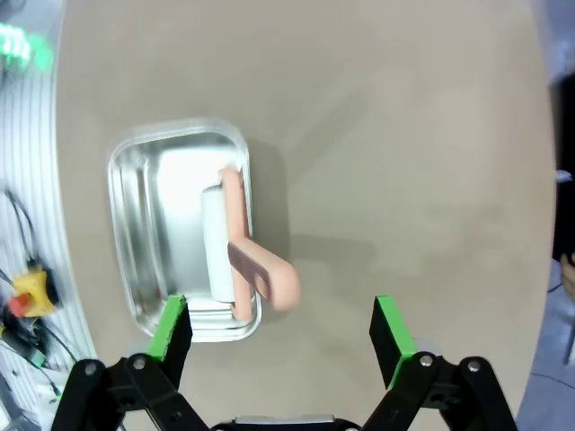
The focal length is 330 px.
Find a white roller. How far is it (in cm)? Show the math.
Position in the image: (214, 224)
Edges: (210, 187), (222, 300)
Apparent size = √((222 − 210)² + (300 − 187)²) = 114 px
True size ≈ 10.2 cm
Distance = focal length × true size / apparent size = 330 × 10.2 / 114 = 29.5 cm
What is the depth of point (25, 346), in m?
0.47
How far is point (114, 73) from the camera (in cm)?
29.7
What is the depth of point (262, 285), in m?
0.18
